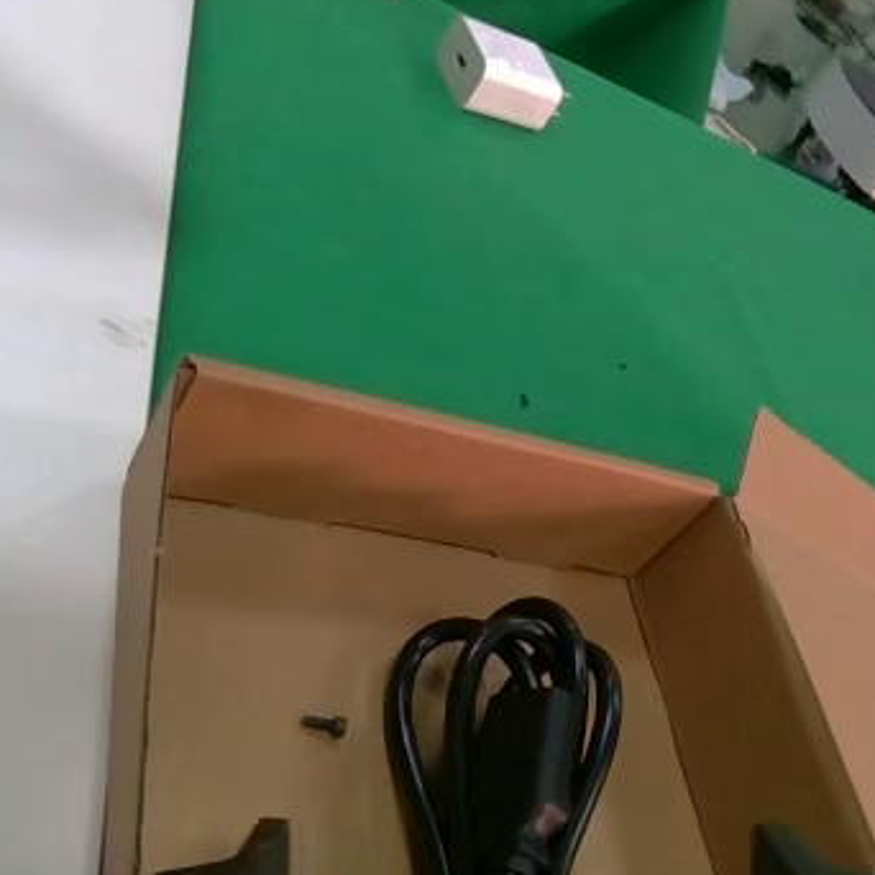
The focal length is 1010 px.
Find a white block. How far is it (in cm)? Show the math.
Position in the image: (500, 78)
Endpoints: (440, 52), (561, 99)
Size in pixels = √((561 - 440)² + (99 - 52)²) = 130 px
Real size ≈ 6.7 cm
Distance = focal length · real size / size in pixels = 1010 · 6.7 / 130 = 52.1 cm
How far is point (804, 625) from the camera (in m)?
0.309
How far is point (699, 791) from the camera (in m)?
0.306
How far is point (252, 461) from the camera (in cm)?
26.8
